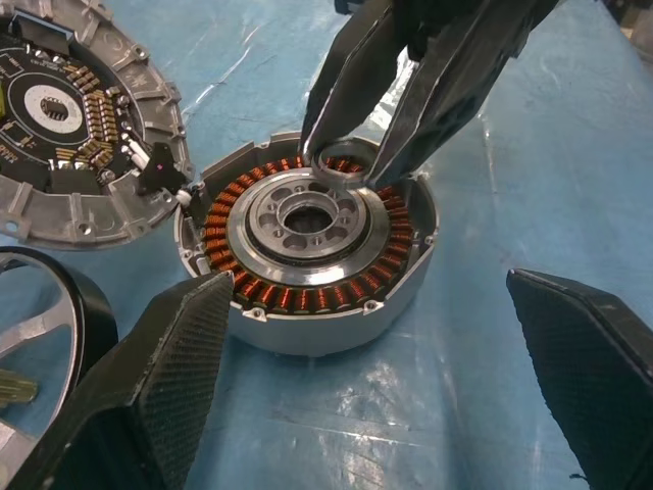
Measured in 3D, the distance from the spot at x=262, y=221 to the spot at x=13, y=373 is 9.4 centimetres.
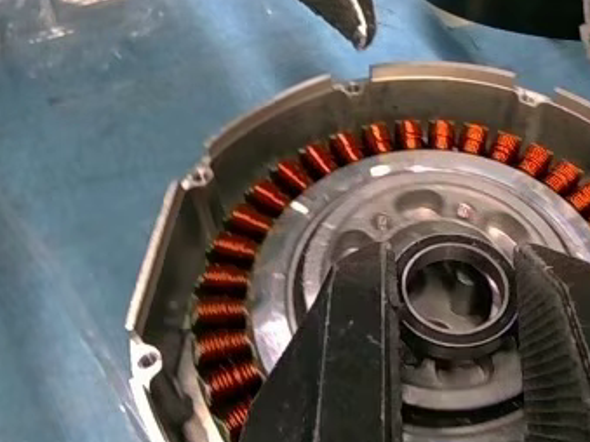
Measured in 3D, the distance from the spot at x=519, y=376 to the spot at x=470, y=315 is 1.2 centimetres.
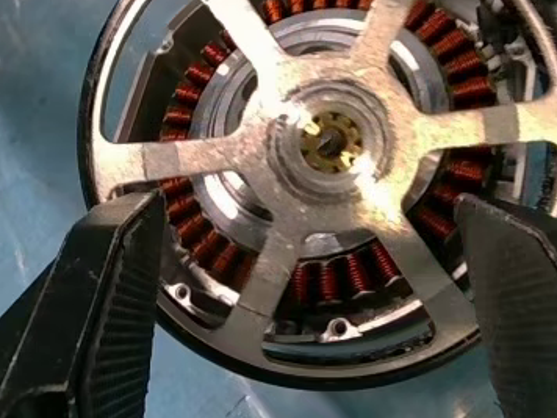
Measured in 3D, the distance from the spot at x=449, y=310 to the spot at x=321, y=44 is 5.2 centimetres.
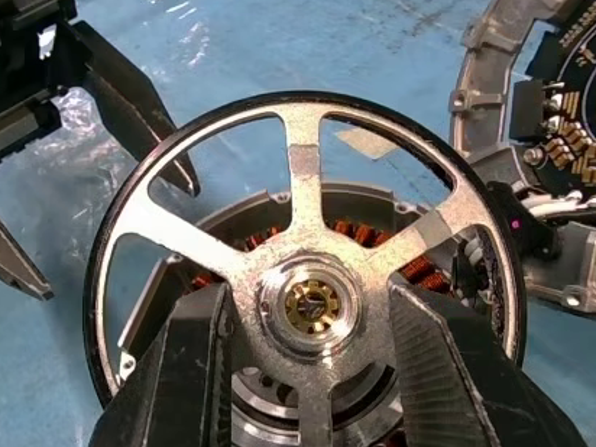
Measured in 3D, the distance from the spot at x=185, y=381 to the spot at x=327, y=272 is 3.7 centimetres.
